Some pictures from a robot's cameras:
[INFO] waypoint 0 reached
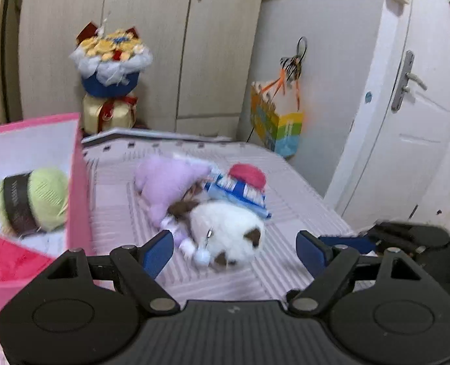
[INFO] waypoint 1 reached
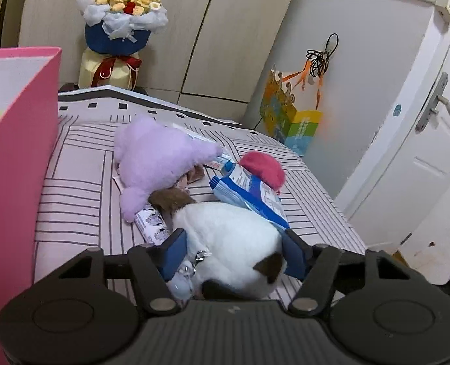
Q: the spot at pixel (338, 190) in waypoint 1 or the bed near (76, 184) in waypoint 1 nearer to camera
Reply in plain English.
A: I'd say the bed near (76, 184) in waypoint 1.
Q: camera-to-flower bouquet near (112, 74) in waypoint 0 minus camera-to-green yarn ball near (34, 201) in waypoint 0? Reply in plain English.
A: Something like 38.0 cm.
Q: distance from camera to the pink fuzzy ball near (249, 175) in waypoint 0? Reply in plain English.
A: It's about 39.9 cm away.
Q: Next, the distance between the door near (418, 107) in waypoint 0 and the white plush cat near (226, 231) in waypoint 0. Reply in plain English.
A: Estimated: 94.2 cm.
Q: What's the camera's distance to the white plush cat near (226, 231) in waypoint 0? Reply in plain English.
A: About 25.0 cm.
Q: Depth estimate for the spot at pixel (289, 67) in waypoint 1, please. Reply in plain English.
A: 90.1 cm or so.
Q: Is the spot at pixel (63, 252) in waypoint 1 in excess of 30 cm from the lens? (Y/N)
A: N.
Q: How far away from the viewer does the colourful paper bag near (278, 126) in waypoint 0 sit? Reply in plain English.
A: Looks like 78.5 cm.
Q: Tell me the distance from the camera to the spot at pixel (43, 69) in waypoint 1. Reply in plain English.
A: 14.4 cm.
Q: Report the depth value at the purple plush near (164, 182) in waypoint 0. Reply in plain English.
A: Close to 31.4 cm.
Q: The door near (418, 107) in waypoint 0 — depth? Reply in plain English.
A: That's 69.4 cm.
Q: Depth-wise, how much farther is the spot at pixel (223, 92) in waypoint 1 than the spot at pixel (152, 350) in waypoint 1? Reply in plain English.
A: My estimate is 99.0 cm.
